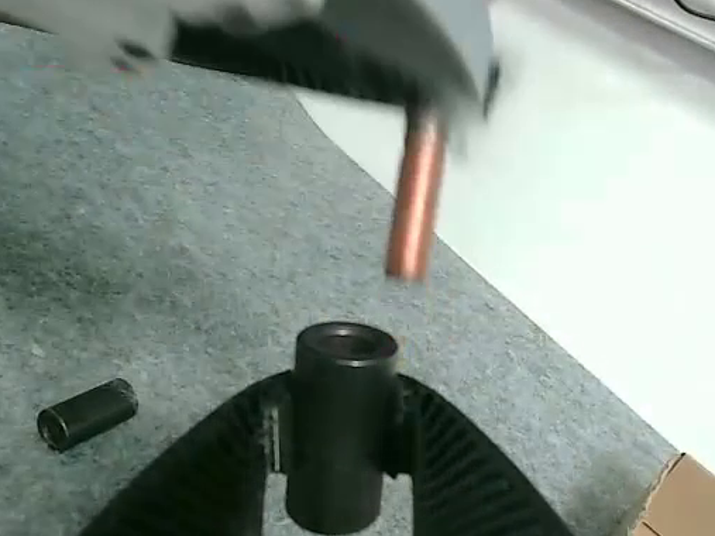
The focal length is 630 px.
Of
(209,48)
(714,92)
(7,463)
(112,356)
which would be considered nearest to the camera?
(209,48)

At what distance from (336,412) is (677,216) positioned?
41.0 cm

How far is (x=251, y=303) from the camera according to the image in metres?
0.375

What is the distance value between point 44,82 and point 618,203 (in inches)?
17.26

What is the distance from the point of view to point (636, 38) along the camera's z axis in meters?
0.455

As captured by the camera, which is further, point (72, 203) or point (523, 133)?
point (523, 133)

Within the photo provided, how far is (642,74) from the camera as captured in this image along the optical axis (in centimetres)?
45.4

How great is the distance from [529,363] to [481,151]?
192 millimetres

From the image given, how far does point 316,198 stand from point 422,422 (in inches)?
16.93

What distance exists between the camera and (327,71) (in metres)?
0.125

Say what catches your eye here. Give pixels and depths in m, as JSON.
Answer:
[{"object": "black sleeve", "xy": [341, 429], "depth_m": 0.113}, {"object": "loose sleeve", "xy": [85, 413], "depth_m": 0.249}]

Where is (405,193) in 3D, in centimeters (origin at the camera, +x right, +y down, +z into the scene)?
(1.0, -1.5, 13.2)

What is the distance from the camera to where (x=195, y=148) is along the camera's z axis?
1.663 ft

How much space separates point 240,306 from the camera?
0.369 m

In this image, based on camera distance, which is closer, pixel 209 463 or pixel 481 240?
pixel 209 463

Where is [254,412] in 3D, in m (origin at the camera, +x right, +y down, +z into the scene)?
(-0.017, 0.025, 0.108)

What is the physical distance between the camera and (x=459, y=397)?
1.269 ft

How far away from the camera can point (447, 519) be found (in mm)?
88
